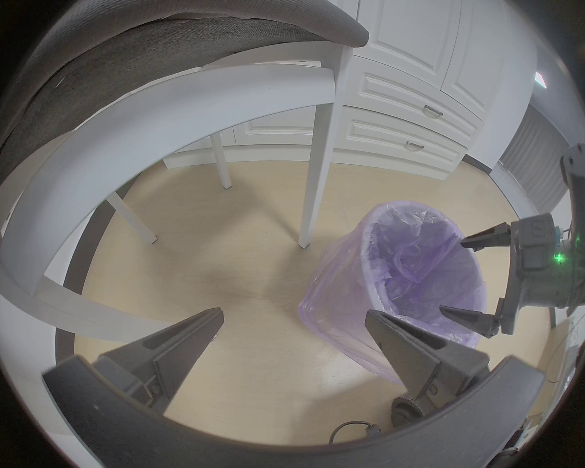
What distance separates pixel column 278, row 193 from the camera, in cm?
about 55.6 cm

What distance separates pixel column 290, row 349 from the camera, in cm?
about 29.8 cm

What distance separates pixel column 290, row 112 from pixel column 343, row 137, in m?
about 0.233 m

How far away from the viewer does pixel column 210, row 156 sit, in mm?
about 617 mm

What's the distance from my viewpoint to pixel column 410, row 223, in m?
about 0.213 m

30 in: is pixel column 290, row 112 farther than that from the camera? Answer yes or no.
no

